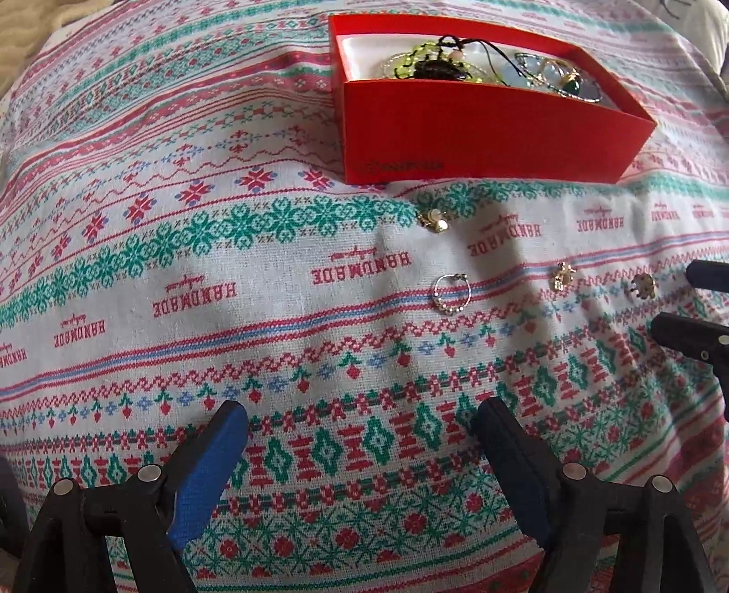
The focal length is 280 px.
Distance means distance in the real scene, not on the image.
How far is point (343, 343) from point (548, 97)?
0.460 feet

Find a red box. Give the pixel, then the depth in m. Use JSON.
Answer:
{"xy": [482, 132], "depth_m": 0.132}

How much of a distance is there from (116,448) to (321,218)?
0.443ft

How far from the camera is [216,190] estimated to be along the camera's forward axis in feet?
0.432

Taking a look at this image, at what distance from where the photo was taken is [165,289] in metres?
0.123

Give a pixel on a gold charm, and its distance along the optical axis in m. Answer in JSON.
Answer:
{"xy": [562, 276], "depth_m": 0.137}

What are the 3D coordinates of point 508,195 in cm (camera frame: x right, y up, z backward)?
(7.0, 5.4, -14.5)

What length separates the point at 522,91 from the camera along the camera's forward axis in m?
0.109

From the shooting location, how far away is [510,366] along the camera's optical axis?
0.122 metres

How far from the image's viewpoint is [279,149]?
14.6cm

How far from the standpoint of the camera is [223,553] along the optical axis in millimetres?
89

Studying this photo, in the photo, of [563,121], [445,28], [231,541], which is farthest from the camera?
[445,28]

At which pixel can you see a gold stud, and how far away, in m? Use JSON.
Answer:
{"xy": [433, 221], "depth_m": 0.149}

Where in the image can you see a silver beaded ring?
[450, 294]

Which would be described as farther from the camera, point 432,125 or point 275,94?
point 275,94

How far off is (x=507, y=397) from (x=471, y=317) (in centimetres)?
3.6

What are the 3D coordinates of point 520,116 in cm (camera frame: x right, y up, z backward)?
(7.0, 8.6, -12.2)

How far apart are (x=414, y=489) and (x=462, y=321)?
0.067 m

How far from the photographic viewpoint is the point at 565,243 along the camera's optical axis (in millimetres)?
143

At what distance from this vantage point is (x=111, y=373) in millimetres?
114

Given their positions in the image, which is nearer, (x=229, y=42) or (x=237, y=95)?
(x=237, y=95)
